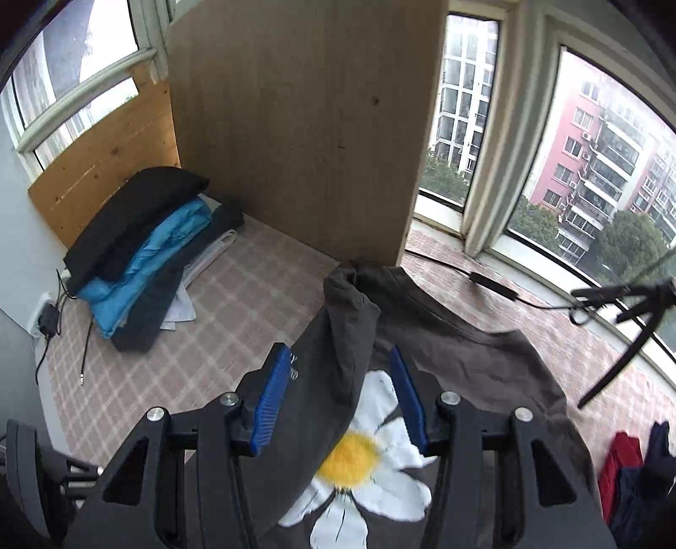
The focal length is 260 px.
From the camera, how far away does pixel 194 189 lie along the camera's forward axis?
1.055 ft

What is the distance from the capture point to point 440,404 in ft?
0.234

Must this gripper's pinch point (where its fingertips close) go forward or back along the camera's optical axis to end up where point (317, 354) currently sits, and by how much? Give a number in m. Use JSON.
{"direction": "forward", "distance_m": 0.105}

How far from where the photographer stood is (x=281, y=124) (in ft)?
0.848

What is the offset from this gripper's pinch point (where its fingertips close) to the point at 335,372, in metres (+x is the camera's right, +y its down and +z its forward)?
(-0.005, 0.046, 0.097)

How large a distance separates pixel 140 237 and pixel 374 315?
1.025ft

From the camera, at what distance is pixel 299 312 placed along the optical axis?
28.7 centimetres

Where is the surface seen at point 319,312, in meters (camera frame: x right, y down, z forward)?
(-0.021, 0.031, 0.260)

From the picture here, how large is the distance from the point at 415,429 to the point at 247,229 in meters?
0.366

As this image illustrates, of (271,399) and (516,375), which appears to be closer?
(271,399)

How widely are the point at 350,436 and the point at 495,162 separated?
321 millimetres

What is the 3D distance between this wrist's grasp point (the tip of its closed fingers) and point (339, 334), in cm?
9.7

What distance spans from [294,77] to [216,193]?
0.935ft

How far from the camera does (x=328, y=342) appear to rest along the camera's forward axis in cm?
24.3

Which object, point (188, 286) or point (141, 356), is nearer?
point (141, 356)

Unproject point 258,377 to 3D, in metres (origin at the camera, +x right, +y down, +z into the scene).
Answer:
(-0.030, 0.036, 0.089)

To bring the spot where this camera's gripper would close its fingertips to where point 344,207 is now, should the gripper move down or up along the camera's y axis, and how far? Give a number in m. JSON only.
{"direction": "up", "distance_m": 0.119}

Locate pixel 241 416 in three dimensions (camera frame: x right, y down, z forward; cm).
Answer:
(-3.1, 4.3, 7.1)

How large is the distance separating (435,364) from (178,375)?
283mm

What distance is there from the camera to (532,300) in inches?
10.71

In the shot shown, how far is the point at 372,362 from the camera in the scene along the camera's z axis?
0.809 feet

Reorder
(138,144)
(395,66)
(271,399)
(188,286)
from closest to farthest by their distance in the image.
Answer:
(271,399) < (395,66) < (188,286) < (138,144)

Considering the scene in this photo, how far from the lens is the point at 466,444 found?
53 mm

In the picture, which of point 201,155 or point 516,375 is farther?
point 201,155

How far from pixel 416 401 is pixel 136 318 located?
1.168ft

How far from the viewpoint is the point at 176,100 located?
1.117 ft

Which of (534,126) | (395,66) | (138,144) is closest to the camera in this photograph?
(395,66)
